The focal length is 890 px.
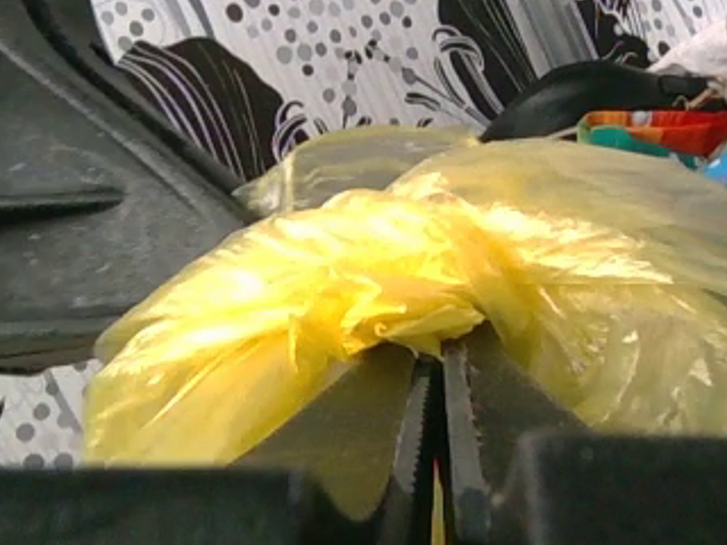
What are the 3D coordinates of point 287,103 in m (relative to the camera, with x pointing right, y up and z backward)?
(-0.063, 0.143, -0.744)

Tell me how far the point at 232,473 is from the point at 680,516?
17 millimetres

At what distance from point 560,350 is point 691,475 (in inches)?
3.20

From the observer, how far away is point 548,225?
0.12 m

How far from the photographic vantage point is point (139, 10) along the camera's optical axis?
0.69 meters

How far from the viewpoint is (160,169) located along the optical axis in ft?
0.50

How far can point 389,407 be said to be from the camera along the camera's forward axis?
0.307ft

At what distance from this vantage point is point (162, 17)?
0.69 metres

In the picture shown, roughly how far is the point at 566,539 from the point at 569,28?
831 millimetres

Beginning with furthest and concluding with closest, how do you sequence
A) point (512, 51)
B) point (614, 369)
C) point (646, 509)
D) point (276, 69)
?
point (512, 51) → point (276, 69) → point (614, 369) → point (646, 509)

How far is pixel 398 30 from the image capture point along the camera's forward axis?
78.1 centimetres

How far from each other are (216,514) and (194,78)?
2.316 ft

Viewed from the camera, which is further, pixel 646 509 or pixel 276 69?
pixel 276 69

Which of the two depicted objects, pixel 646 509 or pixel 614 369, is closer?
pixel 646 509

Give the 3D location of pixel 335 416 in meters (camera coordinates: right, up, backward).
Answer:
(-0.003, -0.014, -0.092)

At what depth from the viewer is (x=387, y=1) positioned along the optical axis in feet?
2.54

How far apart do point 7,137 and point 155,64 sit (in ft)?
1.84

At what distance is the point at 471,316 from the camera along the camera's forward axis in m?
0.11

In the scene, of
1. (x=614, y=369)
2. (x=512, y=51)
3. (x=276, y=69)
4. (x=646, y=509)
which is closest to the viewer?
(x=646, y=509)

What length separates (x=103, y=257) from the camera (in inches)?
5.97

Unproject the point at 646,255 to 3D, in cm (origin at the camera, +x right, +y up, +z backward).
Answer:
(3.9, 0.2, -11.8)

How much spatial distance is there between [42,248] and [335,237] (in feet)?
0.21
